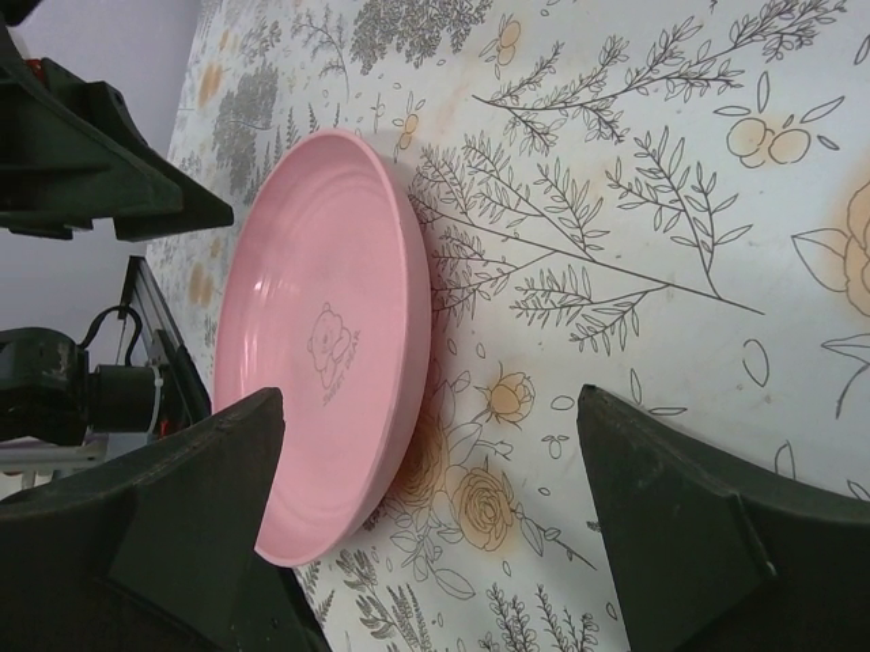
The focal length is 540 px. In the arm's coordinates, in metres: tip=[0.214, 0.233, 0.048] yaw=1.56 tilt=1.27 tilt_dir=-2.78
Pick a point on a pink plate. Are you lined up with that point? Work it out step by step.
Pink plate: pixel (324, 313)
Going straight down, the gripper lands at: (520, 408)
Offset right in the image ≈ -0.124 m
Offset up in the image ≈ 0.056 m
Image right, in the arm's axes = (cos(yaw), sin(yaw)) = (cos(1.56), sin(1.56)) = (0.011, 1.000)
Image up, in the arm's axes = (-sin(yaw), cos(yaw)) = (-1.000, 0.011)
Move = offset right × image right + offset up × image up = -0.124 × (0.011, 1.000) + 0.056 × (-1.000, 0.011) = (-0.057, -0.123) m
Goal = tip + move = (0.214, 0.233) + (-0.057, -0.123) = (0.157, 0.110) m
Distance to move = √((-0.057)² + (-0.123)²) = 0.136 m
Lined up (within 0.02 m)? 0.136 ≥ 0.02, so no
